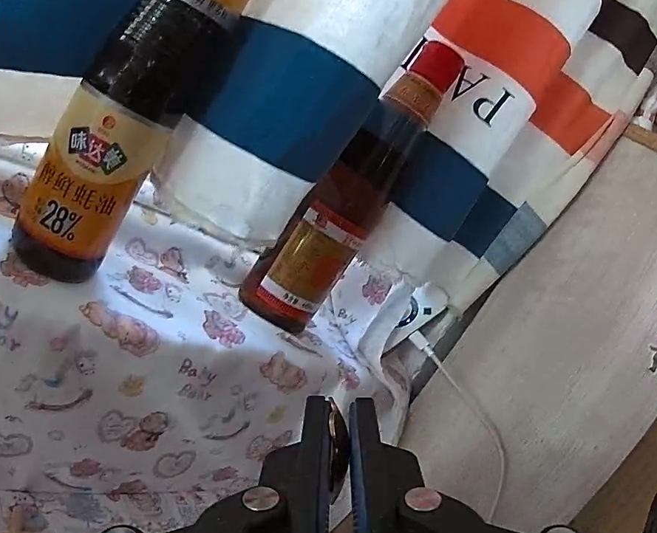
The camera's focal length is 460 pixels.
What's the range from the camera to point 251,121, in m?
Answer: 0.212m.
Camera distance of point 562,198, in m?
Answer: 0.374m.
Now determine: point 346,105 or point 434,317, which is farther from the camera?
Answer: Point 434,317.
Work out how far point 207,221 is from point 355,185. Measure in m.
Answer: 0.136m.
Identify whichever of point 207,221 and point 630,37 lies farther from the camera.
Answer: Point 630,37.
